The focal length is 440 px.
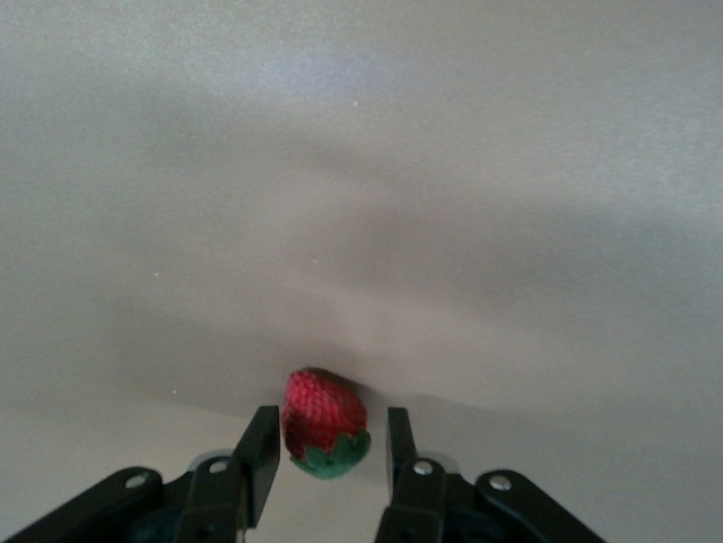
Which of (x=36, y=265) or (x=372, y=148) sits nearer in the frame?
(x=372, y=148)

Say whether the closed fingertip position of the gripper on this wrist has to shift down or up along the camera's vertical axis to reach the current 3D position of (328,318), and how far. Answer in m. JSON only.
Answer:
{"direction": "up", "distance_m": 0.043}

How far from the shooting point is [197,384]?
0.178 metres

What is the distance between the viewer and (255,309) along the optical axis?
0.546ft

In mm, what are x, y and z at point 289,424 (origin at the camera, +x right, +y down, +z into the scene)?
(-27, 55, 158)

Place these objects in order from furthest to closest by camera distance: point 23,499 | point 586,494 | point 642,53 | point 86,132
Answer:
point 23,499
point 586,494
point 86,132
point 642,53

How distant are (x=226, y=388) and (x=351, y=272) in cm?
7.2

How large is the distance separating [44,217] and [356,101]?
12.4 centimetres

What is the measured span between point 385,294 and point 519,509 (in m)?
0.082

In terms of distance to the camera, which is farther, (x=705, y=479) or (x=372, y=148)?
(x=705, y=479)

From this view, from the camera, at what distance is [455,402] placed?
0.560 feet

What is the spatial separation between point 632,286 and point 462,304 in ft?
0.194

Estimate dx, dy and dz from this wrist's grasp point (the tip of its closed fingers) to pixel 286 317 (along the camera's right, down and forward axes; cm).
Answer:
(-1.9, -4.3, 0.3)

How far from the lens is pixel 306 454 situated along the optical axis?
0.152m

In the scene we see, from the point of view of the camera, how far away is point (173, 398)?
181 mm

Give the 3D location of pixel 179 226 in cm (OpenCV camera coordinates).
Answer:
(-6.8, -1.7, 15.9)

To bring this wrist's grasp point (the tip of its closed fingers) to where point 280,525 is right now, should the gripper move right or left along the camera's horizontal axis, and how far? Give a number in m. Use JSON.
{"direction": "left", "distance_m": 0.027}

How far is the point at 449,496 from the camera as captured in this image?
0.359 feet

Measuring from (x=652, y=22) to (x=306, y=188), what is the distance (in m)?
0.117

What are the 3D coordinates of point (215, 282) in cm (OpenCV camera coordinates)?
(-5.6, 0.3, 16.5)

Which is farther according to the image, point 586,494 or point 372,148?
point 586,494

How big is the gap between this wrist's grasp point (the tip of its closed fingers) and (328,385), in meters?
0.018

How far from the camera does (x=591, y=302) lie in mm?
155

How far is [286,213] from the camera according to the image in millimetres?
155

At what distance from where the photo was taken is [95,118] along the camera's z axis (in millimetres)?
151

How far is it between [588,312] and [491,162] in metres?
0.065

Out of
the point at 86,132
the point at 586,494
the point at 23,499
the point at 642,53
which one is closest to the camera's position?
the point at 642,53
